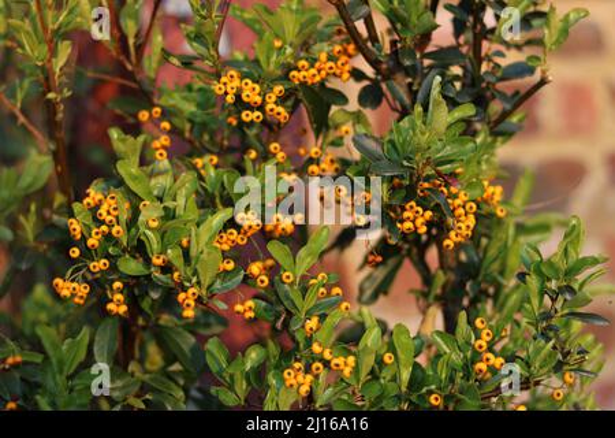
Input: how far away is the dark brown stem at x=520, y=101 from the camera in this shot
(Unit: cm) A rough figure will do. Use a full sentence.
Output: From where the picture was taken, the dark brown stem at x=520, y=101 is about 112 centimeters away.
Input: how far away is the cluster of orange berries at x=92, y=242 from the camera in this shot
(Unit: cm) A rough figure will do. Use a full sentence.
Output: From where the picture was taken, the cluster of orange berries at x=92, y=242 is about 104 centimeters away.
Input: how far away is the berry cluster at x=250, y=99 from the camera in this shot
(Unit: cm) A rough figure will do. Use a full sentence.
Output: From where the picture was taken, the berry cluster at x=250, y=99 is about 107 centimeters away.
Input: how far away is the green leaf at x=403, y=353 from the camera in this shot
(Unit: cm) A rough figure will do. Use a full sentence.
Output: From where the picture was taken, the green leaf at x=403, y=353 is about 105 centimeters away.
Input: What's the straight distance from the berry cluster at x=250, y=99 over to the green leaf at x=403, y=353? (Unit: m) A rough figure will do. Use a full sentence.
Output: The green leaf at x=403, y=353 lies at a distance from the berry cluster at x=250, y=99 of about 0.21 meters.
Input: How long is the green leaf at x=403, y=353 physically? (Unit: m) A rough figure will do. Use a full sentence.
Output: The true length of the green leaf at x=403, y=353, not its pixel size, is 0.05 meters.
